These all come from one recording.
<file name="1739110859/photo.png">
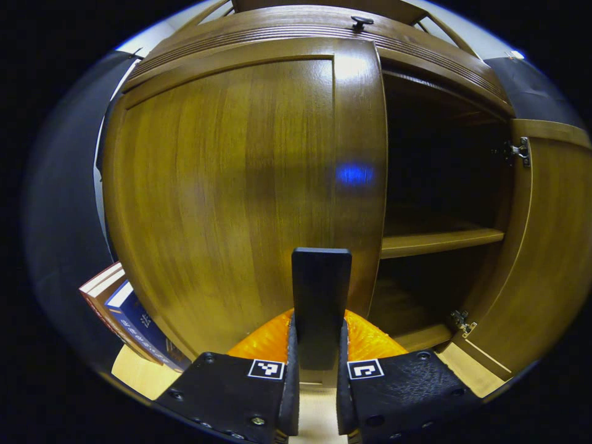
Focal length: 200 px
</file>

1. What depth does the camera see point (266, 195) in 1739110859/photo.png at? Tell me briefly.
About 4.8 inches.
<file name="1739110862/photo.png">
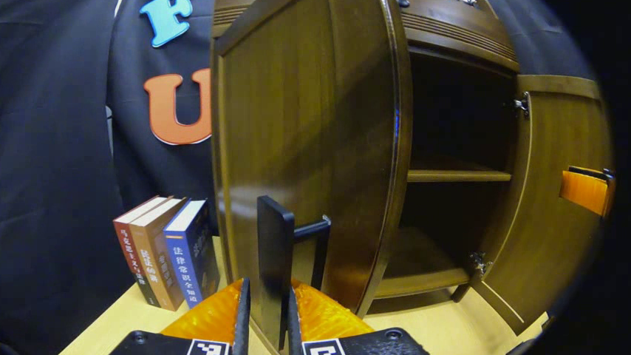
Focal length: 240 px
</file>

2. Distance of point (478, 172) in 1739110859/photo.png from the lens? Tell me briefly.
Looks like 8.7 inches.
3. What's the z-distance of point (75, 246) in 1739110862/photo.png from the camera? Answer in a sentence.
I'd say 17.4 inches.
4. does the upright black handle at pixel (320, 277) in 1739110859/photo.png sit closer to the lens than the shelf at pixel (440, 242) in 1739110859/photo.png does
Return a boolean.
true
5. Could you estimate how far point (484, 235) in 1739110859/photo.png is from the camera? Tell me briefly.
About 6.9 inches from the camera.
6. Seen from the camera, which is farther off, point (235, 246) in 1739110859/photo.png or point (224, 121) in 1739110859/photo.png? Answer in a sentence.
I'd go with point (235, 246) in 1739110859/photo.png.
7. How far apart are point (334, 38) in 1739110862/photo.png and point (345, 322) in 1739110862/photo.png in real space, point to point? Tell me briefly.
About 6.3 inches.
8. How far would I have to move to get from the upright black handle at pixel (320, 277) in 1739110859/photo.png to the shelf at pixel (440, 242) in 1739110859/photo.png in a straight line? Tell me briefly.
Somewhere around 6.2 inches.
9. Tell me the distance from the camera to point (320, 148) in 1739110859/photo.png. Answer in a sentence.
I'd say 4.4 inches.
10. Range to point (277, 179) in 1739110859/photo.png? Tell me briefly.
Maybe 4.7 inches.
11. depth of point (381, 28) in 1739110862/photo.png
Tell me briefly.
Depth: 3.4 inches.
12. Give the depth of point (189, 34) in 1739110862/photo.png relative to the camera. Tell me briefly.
Depth: 23.8 inches.
